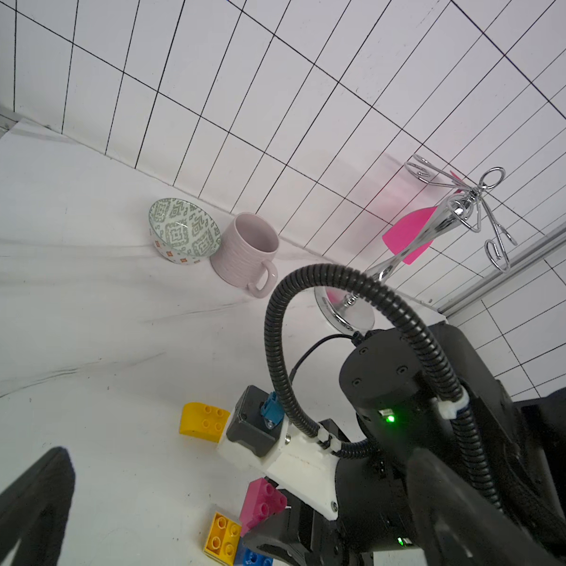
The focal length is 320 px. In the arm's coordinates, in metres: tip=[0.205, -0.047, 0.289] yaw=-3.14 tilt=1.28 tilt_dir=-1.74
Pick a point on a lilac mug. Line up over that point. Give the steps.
Lilac mug: at (253, 254)
Spot straight below the gripper: (79, 557)
Error right in the image ≈ 0.128 m
Error up in the image ≈ 0.348 m
Image right, in the arm's axes = (cos(yaw), sin(yaw)) = (cos(-3.14), sin(-3.14)) = (-1.000, -0.002)
Image up, in the arm's axes = (-sin(yaw), cos(yaw)) = (0.002, -1.000)
Move = error right · image right + error up · image up = 0.128 · (-1.000, -0.002) + 0.348 · (0.002, -1.000) = (-0.127, -0.348) m
Goal = tip + move = (0.205, -0.047) + (-0.127, -0.348) = (0.078, -0.395) m
Distance to move = √((-0.127)² + (-0.348)²) = 0.370 m
Already lined up (within 0.02 m)? 0.370 ≥ 0.02, so no
